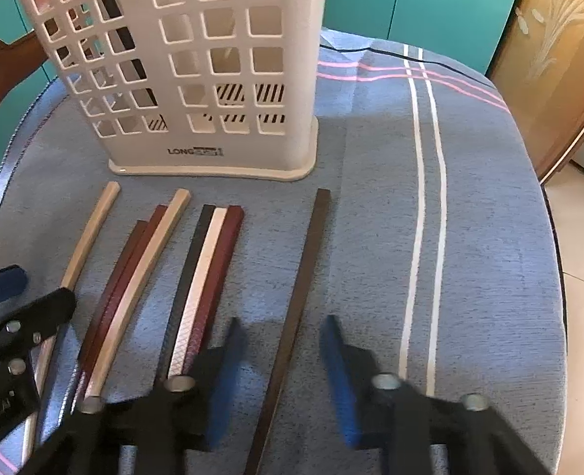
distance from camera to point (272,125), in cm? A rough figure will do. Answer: 14cm.
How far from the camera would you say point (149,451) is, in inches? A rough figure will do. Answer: 2in.
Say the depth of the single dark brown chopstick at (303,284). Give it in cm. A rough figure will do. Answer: 13cm.
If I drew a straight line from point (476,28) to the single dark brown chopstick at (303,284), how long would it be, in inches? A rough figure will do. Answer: 47in.
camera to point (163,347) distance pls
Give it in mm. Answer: 117mm.
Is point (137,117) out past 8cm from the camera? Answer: Yes.
